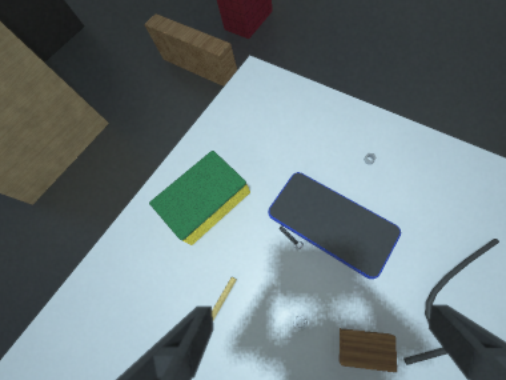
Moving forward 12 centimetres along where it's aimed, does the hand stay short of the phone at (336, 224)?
Yes

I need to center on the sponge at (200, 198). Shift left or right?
Left

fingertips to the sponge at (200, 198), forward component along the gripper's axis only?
Approximately 20.3 centimetres

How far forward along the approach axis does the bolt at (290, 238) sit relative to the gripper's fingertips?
Approximately 19.8 centimetres

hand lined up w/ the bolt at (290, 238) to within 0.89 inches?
No

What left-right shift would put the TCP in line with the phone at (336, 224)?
Right by 4.6 centimetres

